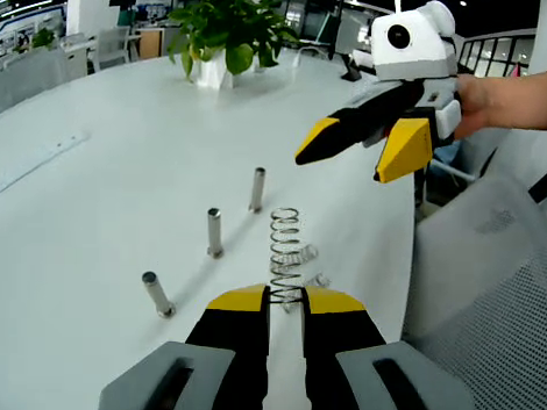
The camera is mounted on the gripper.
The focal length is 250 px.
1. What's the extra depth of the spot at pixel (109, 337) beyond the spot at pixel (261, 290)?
That's about 1.9 inches.
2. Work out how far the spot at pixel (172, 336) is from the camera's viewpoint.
I'd estimate 6.8 inches.
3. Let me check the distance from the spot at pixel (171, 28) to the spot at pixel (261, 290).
I get 195.2 inches.
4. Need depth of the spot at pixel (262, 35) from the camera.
21.1 inches from the camera.
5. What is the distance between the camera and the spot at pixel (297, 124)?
It's about 20.5 inches away.
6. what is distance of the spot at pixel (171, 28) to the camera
It's 132.3 inches away.
